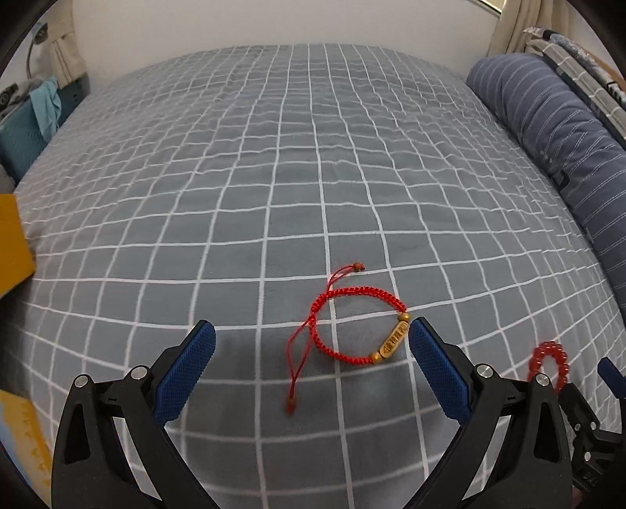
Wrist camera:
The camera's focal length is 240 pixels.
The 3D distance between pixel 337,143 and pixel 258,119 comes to 0.135 meters.
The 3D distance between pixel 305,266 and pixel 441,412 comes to 0.147 meters.
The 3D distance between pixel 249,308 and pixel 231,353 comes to 0.034 meters.
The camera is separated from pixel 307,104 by 0.361 meters.
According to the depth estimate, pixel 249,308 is 0.159 meters from the camera.
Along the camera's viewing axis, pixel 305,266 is 0.182 meters out.
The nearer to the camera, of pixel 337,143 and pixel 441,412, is pixel 441,412.
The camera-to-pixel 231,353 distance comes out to 0.140 meters.
